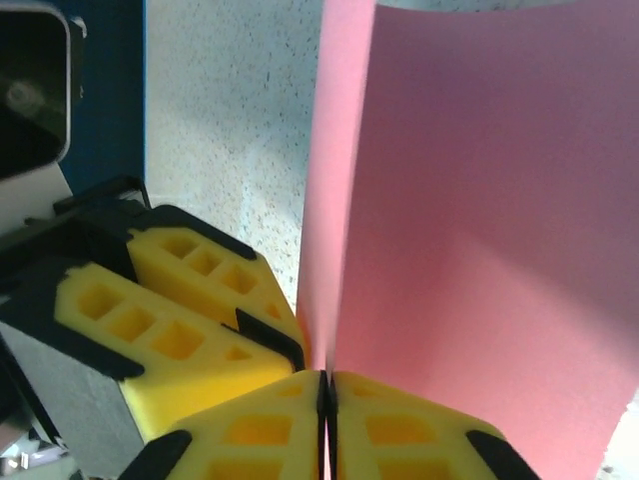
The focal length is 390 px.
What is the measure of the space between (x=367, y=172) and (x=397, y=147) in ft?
0.05

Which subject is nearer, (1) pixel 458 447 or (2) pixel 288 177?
(1) pixel 458 447

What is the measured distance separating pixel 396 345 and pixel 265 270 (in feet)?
0.21

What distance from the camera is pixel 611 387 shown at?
9.8 cm

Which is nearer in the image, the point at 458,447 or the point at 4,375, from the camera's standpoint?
the point at 458,447

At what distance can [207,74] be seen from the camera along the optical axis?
1.092 feet

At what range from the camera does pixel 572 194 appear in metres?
0.10

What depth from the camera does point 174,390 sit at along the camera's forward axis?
0.285ft

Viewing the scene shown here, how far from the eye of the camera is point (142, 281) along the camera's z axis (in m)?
0.12

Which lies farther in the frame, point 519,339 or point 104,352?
point 519,339

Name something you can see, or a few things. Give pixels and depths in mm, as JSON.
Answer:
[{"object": "paper", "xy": [479, 220], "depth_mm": 124}]

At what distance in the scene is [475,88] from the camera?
0.399ft

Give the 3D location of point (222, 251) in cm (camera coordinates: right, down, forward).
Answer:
(-3.2, 0.2, 12.7)

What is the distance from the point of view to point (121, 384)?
8.3cm

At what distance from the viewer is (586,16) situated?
0.318ft

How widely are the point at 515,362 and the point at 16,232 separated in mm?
155

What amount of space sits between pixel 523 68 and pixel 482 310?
0.241 feet

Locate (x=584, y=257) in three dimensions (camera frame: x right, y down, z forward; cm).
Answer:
(6.9, 0.4, 10.1)
